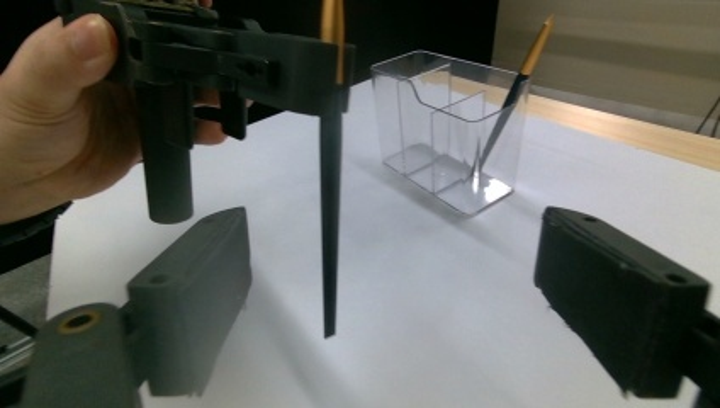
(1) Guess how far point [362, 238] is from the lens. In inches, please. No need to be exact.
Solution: About 12 inches.
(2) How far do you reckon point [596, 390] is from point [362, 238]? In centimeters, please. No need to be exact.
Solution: About 18 centimeters.
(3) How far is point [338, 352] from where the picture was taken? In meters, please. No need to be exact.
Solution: About 0.22 meters.
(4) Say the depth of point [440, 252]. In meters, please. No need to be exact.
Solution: About 0.27 meters.
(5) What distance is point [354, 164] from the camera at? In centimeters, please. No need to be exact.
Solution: About 39 centimeters.
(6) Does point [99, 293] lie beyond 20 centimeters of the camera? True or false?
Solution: True.
